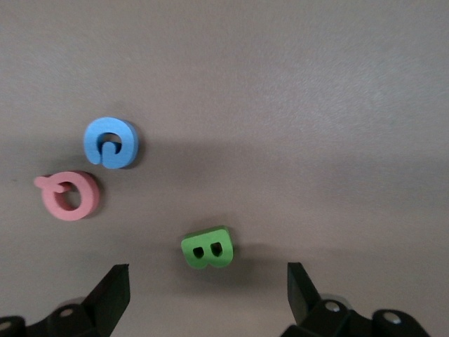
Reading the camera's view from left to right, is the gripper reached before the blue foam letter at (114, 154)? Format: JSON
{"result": "no"}
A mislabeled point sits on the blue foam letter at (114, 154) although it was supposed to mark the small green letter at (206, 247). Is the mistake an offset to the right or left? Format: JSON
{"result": "left"}
